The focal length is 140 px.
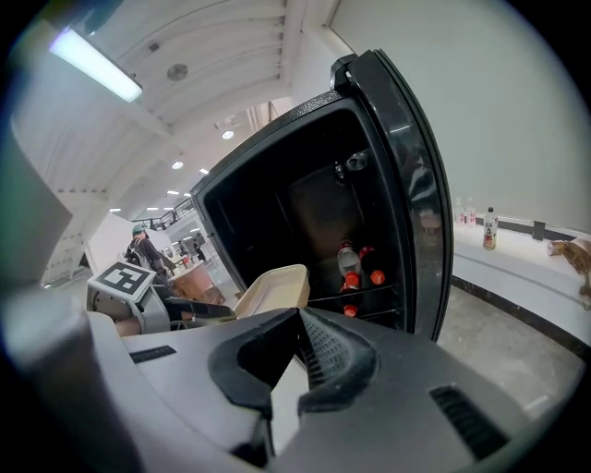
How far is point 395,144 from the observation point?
0.121m

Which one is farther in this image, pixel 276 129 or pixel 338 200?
pixel 338 200

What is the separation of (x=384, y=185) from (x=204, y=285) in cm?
249.8

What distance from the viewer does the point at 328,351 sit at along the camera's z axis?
2.93 inches

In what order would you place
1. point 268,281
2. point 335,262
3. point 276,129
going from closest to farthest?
1. point 276,129
2. point 268,281
3. point 335,262

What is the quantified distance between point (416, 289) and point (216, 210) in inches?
16.90

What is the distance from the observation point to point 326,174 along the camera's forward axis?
474mm

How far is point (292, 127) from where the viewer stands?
0.183m

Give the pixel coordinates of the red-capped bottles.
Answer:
[355,268]

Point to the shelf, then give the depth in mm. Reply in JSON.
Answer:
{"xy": [382, 295], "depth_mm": 318}

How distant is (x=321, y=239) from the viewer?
0.571 metres

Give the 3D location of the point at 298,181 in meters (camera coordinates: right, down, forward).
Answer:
(0.005, -0.217, 0.517)

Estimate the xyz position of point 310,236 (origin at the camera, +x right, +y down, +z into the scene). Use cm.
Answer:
(5.5, -0.9, 58.2)

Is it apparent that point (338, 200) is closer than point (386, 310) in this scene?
No

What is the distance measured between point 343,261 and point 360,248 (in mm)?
82

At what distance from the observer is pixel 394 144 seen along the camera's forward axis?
0.122 m

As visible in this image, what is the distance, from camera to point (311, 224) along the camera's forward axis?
563 mm

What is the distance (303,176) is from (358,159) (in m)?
0.327

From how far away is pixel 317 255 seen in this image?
60.3cm
